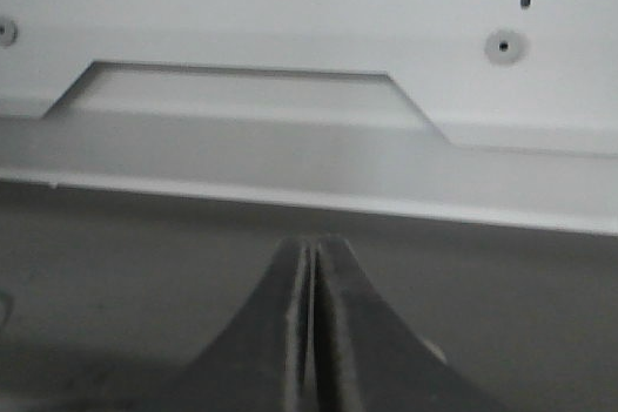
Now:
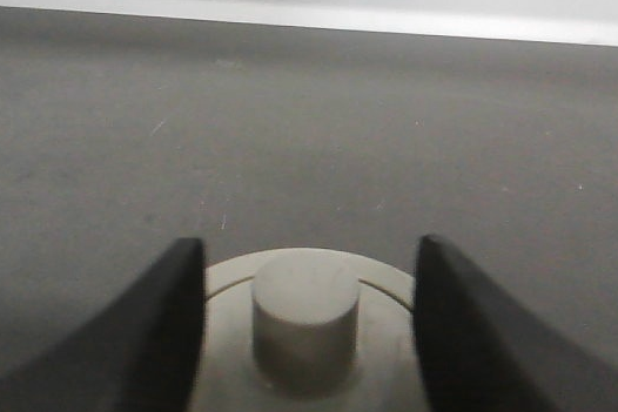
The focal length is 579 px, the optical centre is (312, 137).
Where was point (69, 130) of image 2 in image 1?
[218, 285]
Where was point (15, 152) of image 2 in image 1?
[192, 297]
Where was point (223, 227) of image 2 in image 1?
hidden
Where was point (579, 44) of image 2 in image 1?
[547, 229]
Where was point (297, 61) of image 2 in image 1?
[350, 239]
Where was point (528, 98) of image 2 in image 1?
[505, 269]
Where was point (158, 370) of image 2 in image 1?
on the gripper
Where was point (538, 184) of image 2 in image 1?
[503, 324]
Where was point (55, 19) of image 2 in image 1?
[179, 205]
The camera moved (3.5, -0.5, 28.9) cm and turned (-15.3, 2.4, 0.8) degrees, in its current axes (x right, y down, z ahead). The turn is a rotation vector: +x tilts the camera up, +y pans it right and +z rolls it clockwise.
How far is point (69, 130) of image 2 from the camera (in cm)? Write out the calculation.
Match in image 1: (218, 285)
Lens distortion: small
Without the rotation = (218, 285) rotated by (15.3, -2.4, -0.8) degrees = (197, 129)
Shift in x = 197 - 69 = 128 px
Pixels from centre = 197 - 312 = -115 px
Depth = (focal length × move right - pixels from centre × move ahead) / shift = (579 × 3.5 - (-115) × 28.9) / 128 = (2026.5 - (-3323.5)) / 128 = 5350 / 128 = 41.8 cm
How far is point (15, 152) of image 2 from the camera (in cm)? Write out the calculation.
Match in image 1: (192, 297)
Lens distortion: small
Without the rotation = (192, 297) rotated by (15.3, -2.4, -0.8) degrees = (172, 141)
Shift in x = 172 - 15 = 157 px
Pixels from centre = 172 - 312 = -140 px
Depth = (focal length × move right - pixels from centre × move ahead) / shift = (579 × 3.5 - (-140) × 28.9) / 157 = (2026.5 - (-4046)) / 157 = 6072.5 / 157 = 38.7 cm
